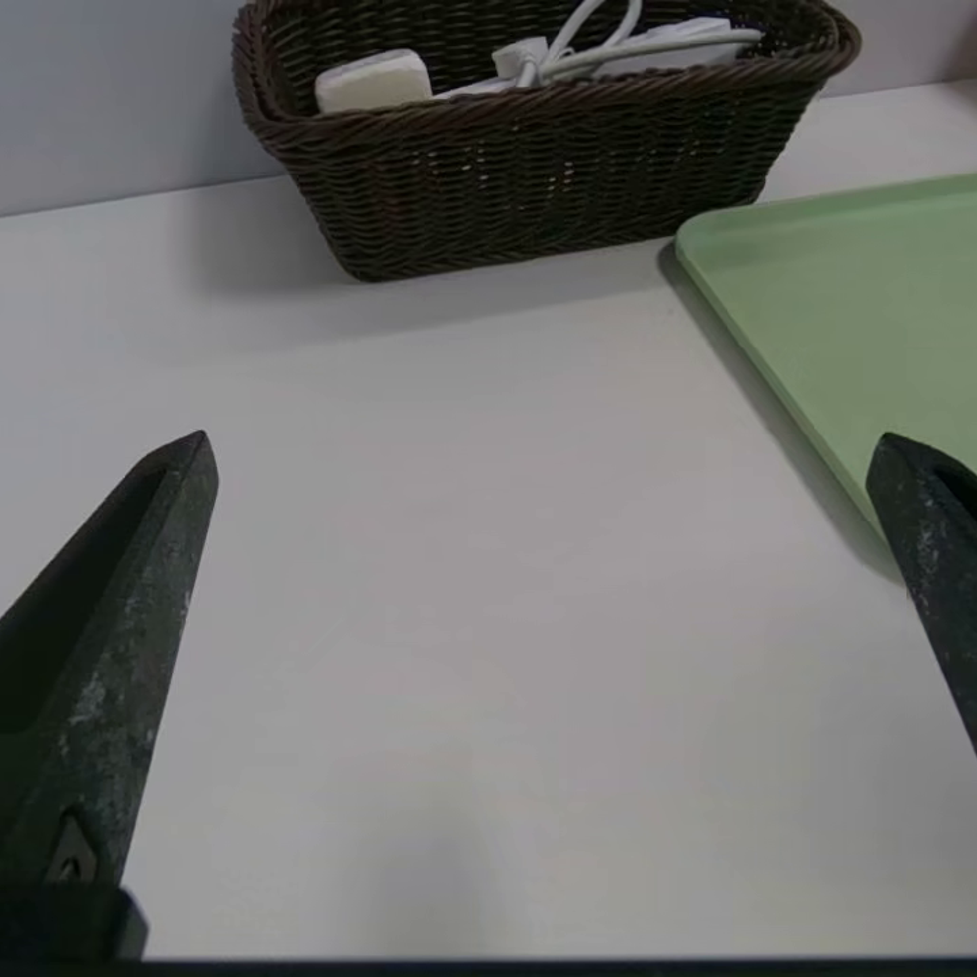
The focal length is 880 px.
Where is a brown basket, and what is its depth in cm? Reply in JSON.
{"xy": [468, 181], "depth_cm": 41.5}
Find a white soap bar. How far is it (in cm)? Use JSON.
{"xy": [384, 79], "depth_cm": 45.0}
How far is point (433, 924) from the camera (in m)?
0.232
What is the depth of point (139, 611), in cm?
9.0
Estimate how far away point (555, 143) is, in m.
0.404
